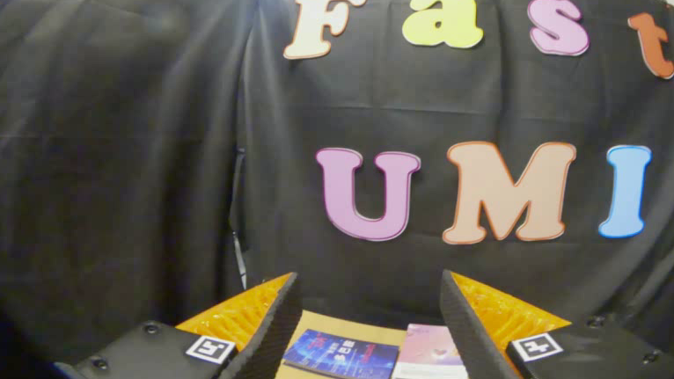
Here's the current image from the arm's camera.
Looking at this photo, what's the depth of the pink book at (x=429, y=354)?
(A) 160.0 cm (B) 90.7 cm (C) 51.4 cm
(C) 51.4 cm
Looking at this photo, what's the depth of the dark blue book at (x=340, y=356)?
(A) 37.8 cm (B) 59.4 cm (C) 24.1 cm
(B) 59.4 cm
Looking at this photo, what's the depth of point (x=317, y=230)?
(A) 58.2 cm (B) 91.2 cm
(B) 91.2 cm
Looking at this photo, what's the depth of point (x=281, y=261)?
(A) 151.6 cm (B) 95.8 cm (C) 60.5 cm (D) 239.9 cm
(B) 95.8 cm
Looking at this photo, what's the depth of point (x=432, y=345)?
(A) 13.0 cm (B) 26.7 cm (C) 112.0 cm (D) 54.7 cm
(D) 54.7 cm
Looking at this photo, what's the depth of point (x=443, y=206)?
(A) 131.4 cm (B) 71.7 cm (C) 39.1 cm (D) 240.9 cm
(B) 71.7 cm
